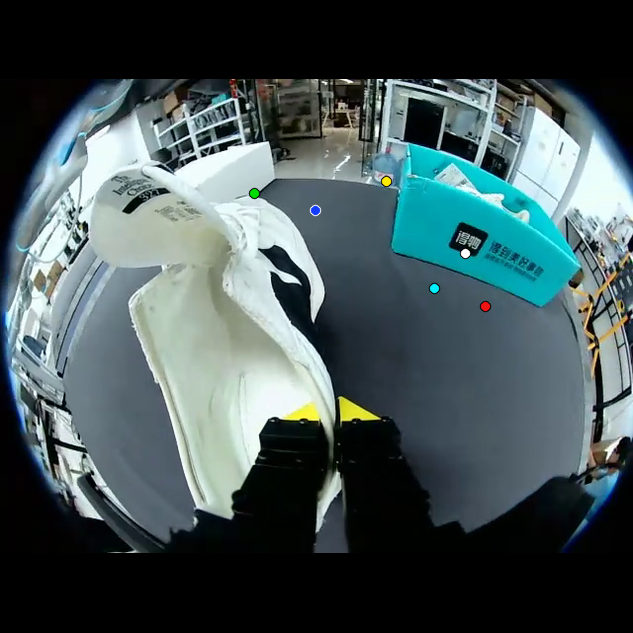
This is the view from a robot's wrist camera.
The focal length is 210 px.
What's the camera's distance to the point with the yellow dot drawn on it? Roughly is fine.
196 centimeters.
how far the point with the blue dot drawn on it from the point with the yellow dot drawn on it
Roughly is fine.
218 centimeters.
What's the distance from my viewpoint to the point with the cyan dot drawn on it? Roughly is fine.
31 centimeters.
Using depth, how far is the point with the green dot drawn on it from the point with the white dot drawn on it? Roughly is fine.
55 centimeters.
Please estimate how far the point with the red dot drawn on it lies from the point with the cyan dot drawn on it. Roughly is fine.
11 centimeters.
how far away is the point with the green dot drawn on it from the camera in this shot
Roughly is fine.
48 centimeters.
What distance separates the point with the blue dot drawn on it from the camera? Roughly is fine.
43 centimeters.
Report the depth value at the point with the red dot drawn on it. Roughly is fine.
30 centimeters.
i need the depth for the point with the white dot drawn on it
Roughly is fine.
29 centimeters.
